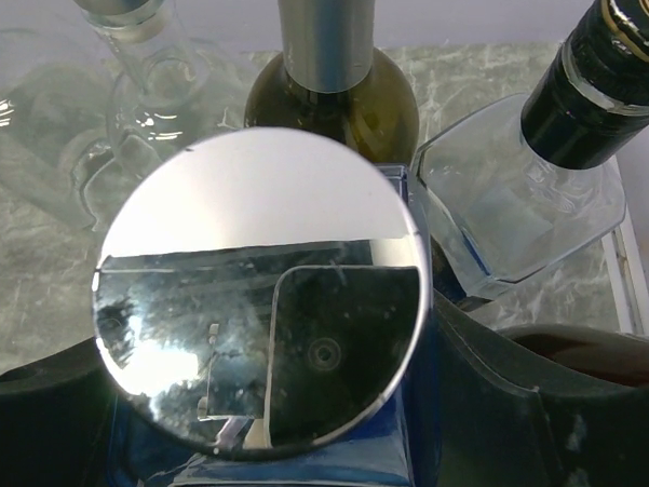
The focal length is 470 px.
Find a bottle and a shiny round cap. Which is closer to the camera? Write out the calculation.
Bottle: at (332, 90), depth ≈ 15.3 cm
Shiny round cap: at (261, 284), depth ≈ 8.0 cm
Compare the depths: 8.0 < 15.3
Closer: shiny round cap
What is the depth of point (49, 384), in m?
0.06
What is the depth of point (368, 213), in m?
0.08
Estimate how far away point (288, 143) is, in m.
0.09
